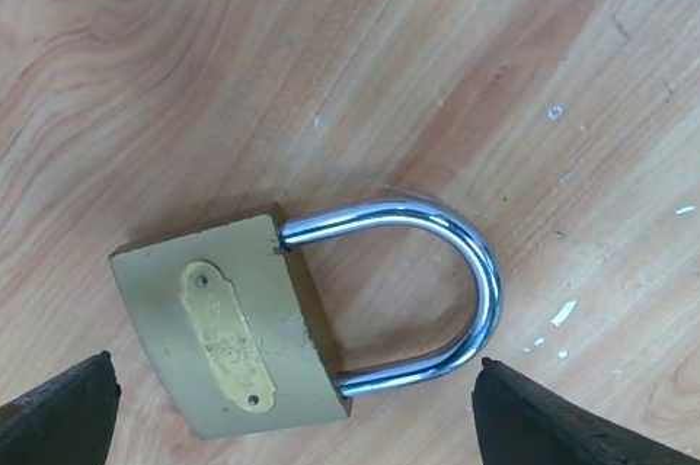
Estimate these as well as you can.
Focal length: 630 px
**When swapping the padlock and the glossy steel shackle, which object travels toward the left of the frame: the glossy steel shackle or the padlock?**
the glossy steel shackle

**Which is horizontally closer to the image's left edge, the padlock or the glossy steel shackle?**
the padlock

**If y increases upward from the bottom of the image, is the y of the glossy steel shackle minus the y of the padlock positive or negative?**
positive

